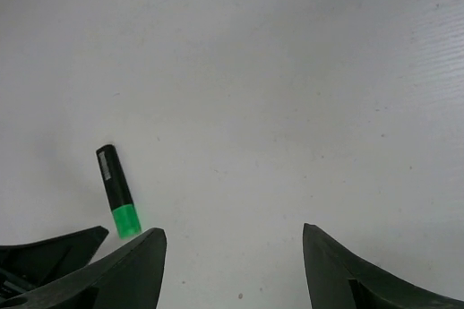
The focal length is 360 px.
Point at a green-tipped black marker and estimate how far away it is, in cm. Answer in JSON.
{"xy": [117, 192], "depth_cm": 38.3}
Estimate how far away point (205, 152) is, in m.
0.33
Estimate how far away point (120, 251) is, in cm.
11.4
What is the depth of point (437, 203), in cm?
22.3
